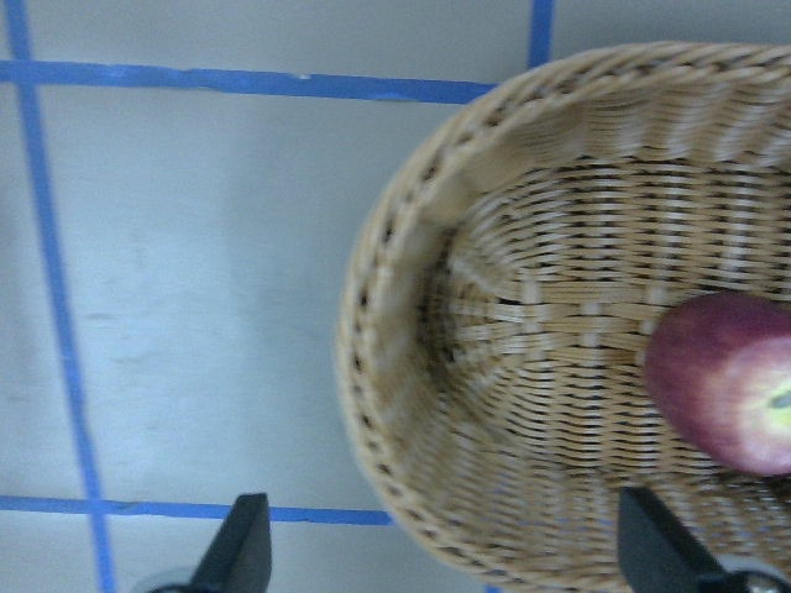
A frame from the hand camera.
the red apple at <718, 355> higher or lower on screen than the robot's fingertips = higher
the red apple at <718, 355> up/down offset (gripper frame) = up: 0.9 inches
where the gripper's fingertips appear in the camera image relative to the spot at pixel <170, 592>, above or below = above
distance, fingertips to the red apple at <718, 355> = 6.1 inches
